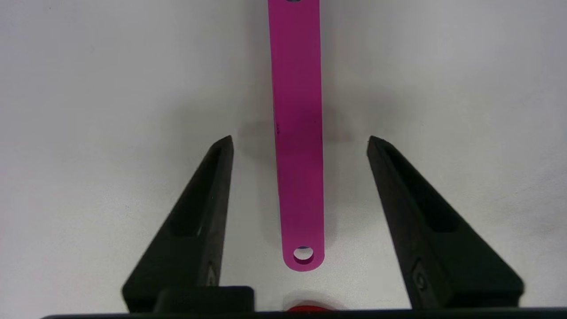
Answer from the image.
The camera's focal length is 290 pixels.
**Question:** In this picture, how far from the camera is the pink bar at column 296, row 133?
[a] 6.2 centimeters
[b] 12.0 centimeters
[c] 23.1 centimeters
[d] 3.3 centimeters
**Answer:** [b] 12.0 centimeters

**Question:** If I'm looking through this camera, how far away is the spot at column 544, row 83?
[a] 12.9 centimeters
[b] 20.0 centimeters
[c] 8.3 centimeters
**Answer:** [a] 12.9 centimeters

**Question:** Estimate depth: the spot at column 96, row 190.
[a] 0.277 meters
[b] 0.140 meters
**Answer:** [b] 0.140 meters

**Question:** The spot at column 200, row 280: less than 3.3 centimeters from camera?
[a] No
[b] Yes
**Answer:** [a] No

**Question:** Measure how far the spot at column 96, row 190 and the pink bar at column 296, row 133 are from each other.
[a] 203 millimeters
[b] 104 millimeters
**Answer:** [b] 104 millimeters

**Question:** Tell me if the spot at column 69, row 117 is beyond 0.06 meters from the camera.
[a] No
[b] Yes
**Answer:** [b] Yes

